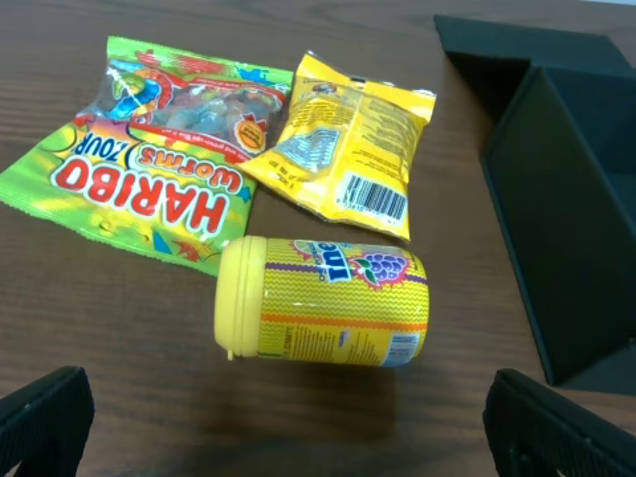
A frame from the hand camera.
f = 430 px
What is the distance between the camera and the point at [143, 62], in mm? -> 308mm
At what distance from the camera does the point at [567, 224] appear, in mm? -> 237mm
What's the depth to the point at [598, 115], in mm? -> 308mm
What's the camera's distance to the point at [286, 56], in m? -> 0.398m
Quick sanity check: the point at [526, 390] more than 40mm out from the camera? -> yes
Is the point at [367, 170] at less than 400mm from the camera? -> yes
